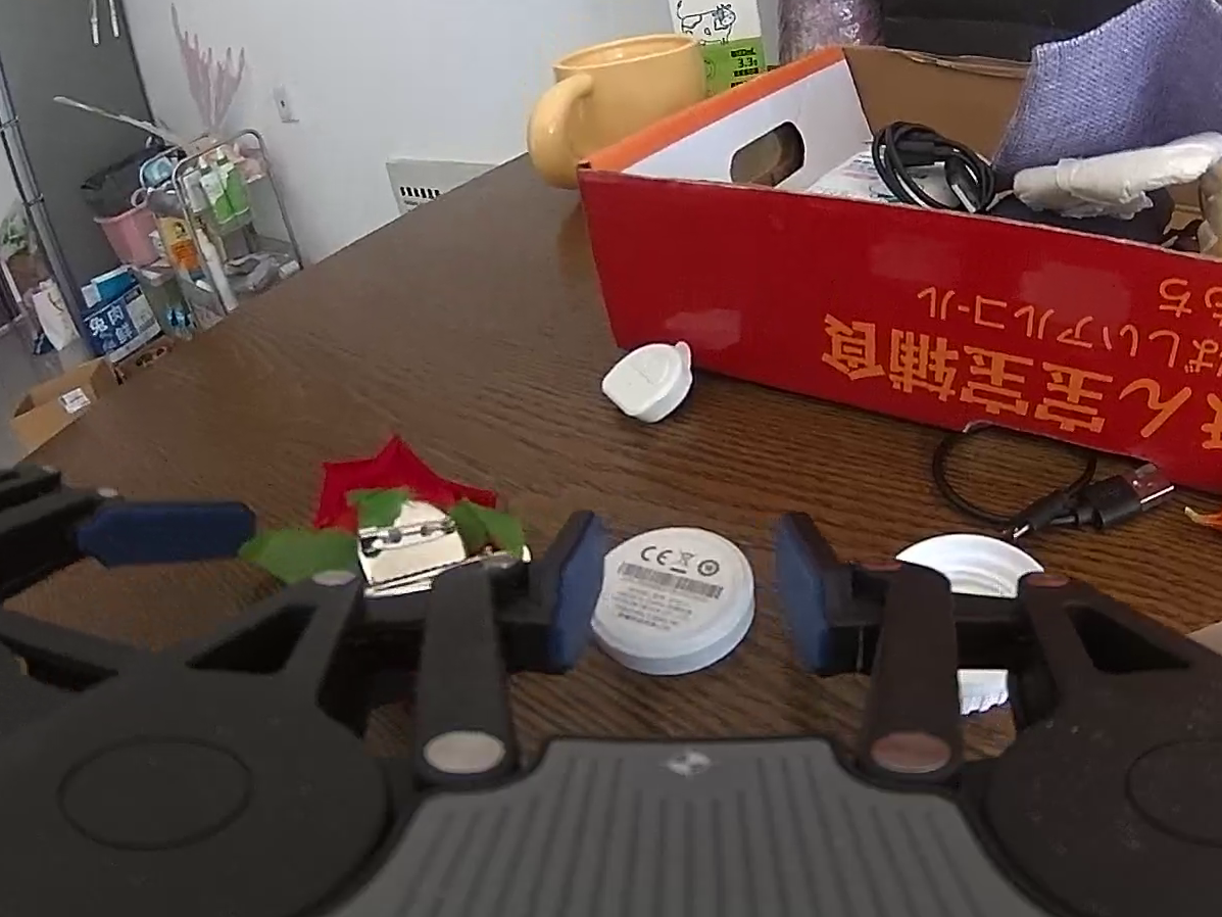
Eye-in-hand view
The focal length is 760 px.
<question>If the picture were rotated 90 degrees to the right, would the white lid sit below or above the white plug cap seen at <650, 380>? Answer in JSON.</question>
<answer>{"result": "below"}</answer>
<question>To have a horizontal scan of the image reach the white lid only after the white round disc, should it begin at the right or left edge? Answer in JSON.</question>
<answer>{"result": "left"}</answer>
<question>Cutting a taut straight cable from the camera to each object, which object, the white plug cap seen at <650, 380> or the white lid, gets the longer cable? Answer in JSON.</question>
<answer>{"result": "the white plug cap"}</answer>
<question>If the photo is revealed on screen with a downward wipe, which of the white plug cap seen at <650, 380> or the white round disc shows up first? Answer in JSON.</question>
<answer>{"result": "the white plug cap"}</answer>
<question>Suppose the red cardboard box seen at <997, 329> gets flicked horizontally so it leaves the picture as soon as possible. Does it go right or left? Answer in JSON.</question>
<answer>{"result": "right"}</answer>
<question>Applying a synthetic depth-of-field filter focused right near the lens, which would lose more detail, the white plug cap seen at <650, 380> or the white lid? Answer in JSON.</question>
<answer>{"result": "the white plug cap"}</answer>
